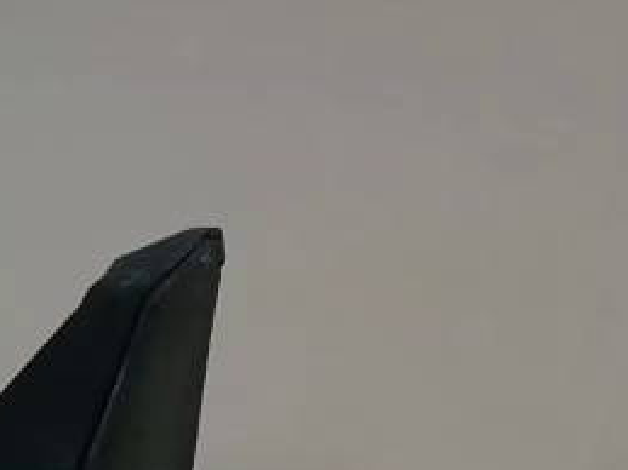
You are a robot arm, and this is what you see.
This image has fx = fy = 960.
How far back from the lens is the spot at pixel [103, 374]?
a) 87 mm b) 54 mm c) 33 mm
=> a) 87 mm
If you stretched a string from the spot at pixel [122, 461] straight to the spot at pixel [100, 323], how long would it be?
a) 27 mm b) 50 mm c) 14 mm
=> c) 14 mm
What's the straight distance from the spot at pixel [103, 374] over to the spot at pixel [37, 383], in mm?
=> 6 mm
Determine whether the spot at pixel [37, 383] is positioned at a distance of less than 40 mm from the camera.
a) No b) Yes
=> a) No
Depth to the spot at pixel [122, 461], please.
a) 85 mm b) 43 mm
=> a) 85 mm
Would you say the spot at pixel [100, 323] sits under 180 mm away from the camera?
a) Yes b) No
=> a) Yes
